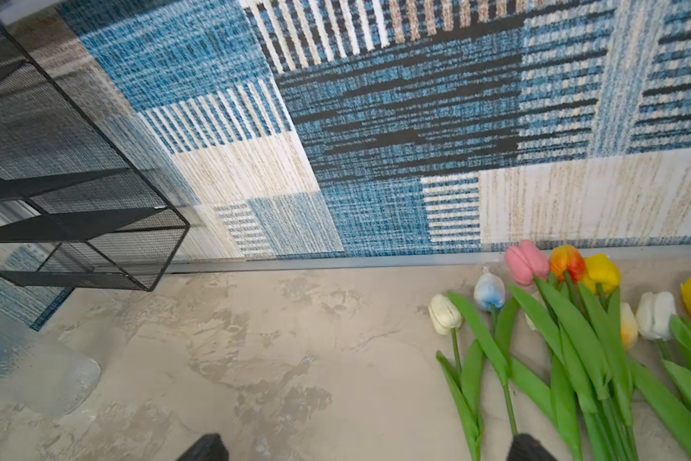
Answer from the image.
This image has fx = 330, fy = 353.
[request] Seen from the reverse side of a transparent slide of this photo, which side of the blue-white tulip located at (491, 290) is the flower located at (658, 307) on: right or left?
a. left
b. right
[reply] a
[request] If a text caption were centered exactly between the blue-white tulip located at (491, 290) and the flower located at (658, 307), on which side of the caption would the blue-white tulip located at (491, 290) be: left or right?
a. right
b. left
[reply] b
